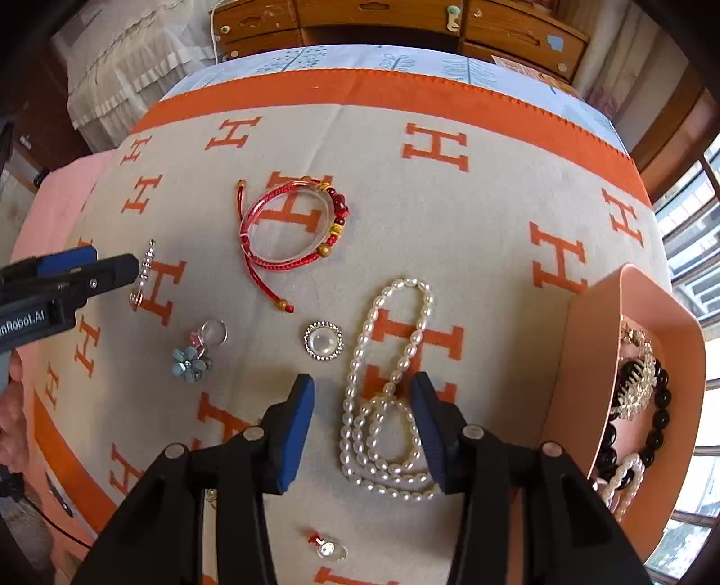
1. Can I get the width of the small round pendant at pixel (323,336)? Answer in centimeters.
2.0 centimeters
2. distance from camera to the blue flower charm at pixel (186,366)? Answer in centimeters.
I'd estimate 12.4 centimeters.
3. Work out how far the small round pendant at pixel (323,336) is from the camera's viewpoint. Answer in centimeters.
Depth: 13.4 centimeters.
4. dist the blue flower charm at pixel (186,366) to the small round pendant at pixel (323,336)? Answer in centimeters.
About 7.8 centimeters.
